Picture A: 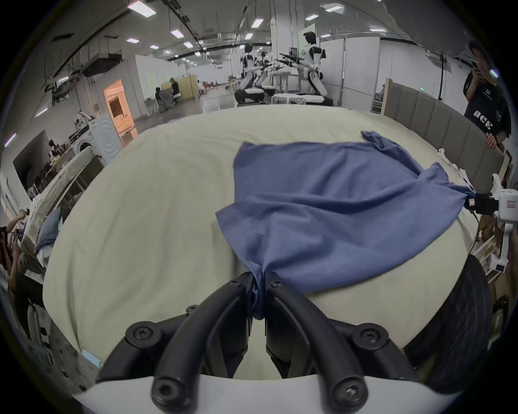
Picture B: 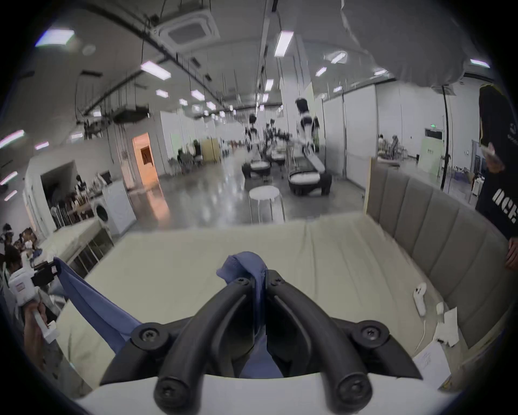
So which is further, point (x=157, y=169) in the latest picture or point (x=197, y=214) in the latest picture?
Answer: point (x=157, y=169) in the latest picture
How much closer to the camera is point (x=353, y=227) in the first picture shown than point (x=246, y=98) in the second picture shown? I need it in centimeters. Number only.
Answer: 626.6
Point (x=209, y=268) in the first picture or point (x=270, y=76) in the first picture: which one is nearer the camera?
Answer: point (x=209, y=268) in the first picture
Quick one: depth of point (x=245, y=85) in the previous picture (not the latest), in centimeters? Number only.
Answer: 293.4
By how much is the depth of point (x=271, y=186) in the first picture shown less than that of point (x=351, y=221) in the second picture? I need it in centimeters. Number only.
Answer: 60.8
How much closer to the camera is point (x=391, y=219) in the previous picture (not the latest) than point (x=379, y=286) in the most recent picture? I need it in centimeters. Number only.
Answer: 24.1
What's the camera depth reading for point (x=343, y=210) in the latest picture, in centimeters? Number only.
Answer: 193.2
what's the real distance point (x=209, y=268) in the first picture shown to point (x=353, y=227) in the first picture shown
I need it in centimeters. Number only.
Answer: 19.9
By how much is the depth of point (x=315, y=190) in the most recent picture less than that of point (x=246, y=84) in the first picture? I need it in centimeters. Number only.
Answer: 52.8
